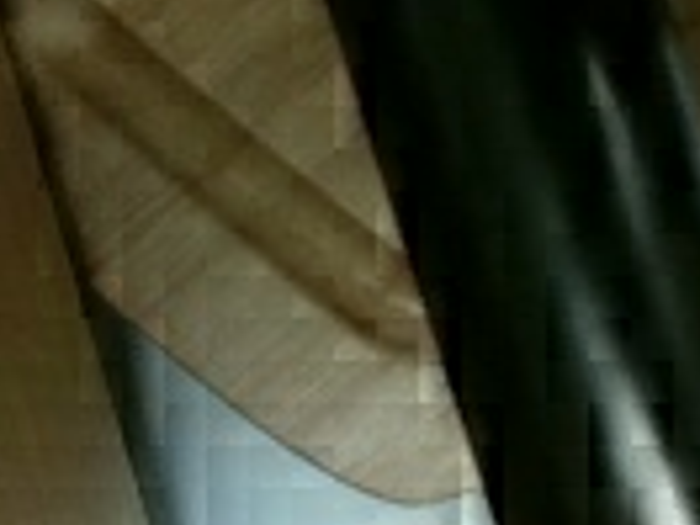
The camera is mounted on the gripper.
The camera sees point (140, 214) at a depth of 19.1 cm.
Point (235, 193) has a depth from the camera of 19.0 cm.
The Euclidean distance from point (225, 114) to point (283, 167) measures 0.9 cm.
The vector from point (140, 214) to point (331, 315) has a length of 2.5 cm.
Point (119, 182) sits 19.1 cm from the camera.
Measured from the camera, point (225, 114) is 18.9 cm away.
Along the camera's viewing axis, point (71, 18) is 19.1 cm out.
